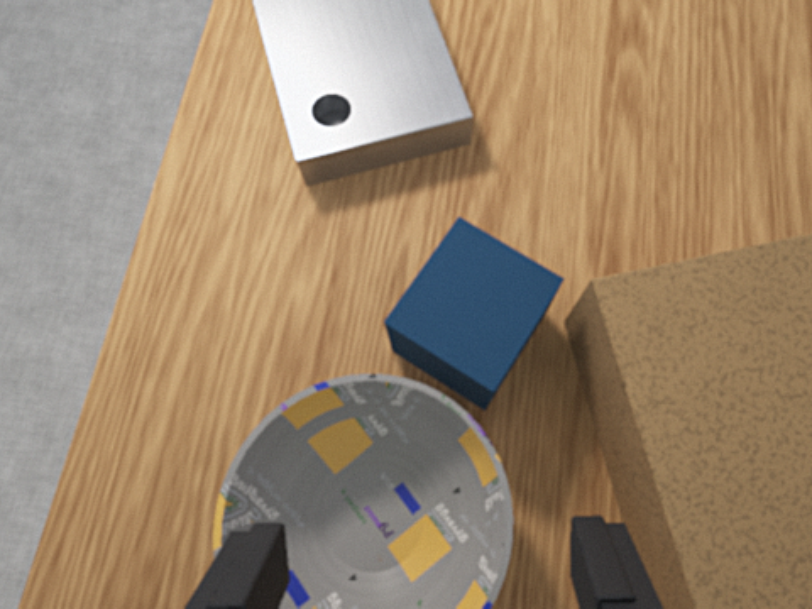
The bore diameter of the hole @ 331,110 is 1 inch.
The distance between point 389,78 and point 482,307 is 6 inches.
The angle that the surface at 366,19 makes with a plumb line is 90 deg.
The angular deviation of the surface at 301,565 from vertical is 51 deg.
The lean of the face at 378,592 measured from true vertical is 54 deg.
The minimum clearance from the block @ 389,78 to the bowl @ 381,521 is 5 inches.
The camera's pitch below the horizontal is 71 deg.
